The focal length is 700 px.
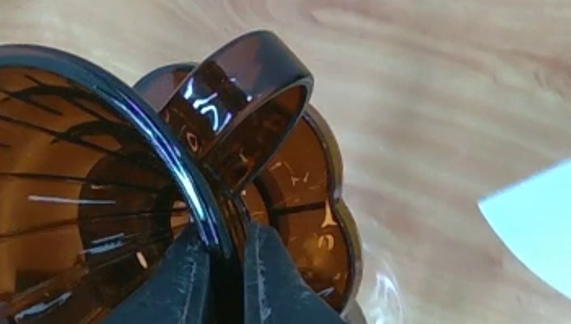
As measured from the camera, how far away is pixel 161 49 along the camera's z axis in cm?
42.0

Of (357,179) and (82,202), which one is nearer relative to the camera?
(82,202)

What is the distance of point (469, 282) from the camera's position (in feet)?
1.24

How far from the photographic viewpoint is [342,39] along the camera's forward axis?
0.39 m

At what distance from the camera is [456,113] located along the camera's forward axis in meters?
0.38

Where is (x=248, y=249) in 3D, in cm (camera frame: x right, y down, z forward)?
(-0.7, 1.5, 12.3)

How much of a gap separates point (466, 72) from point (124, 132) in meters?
0.25

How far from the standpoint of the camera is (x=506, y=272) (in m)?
0.37

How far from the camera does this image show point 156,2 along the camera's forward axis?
1.378 ft

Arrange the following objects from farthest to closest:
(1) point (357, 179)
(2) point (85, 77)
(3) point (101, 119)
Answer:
(1) point (357, 179), (3) point (101, 119), (2) point (85, 77)

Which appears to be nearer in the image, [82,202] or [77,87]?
[77,87]

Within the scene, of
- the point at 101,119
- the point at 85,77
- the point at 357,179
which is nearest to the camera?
the point at 85,77

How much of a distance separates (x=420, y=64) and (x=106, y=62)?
0.626 feet

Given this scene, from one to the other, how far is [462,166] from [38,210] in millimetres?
253

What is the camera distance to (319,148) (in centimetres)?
17.4

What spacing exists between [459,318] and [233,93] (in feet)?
0.92

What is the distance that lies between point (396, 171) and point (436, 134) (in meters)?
0.03

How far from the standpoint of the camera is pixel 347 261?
0.596 feet

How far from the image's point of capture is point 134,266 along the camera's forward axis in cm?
18.6

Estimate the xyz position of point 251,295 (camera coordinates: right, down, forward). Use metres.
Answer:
(-0.005, 0.019, 0.100)

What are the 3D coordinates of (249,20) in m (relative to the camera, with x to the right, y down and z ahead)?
(-0.021, -0.082, 0.405)

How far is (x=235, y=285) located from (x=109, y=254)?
9.2 centimetres

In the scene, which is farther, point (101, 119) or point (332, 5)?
point (332, 5)
